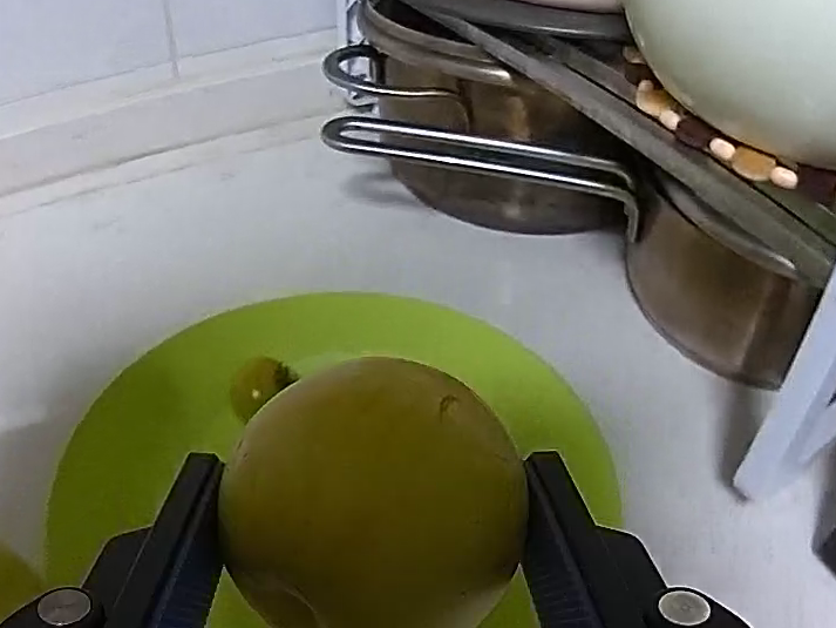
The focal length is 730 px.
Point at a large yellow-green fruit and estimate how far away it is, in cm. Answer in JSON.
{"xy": [376, 512], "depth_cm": 9.2}
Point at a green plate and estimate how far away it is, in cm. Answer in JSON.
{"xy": [128, 441], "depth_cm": 28.7}
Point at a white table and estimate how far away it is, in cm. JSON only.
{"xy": [151, 218], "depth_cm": 44.1}
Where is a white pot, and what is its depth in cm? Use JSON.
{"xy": [808, 7], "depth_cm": 18.3}
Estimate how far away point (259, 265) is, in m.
0.40
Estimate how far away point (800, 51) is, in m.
0.19
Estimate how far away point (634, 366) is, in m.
0.34
